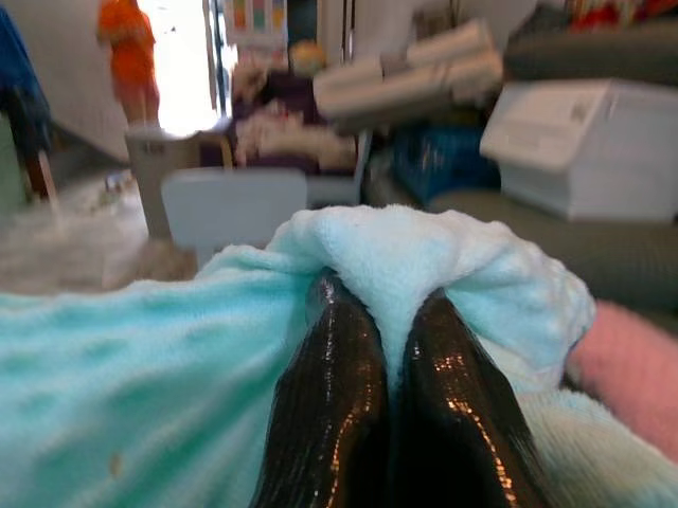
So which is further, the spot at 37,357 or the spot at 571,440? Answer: The spot at 37,357
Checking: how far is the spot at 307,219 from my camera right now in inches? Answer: 4.0 inches
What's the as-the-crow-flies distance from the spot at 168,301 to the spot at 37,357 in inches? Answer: 1.2 inches
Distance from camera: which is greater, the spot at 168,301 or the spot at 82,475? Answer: The spot at 168,301
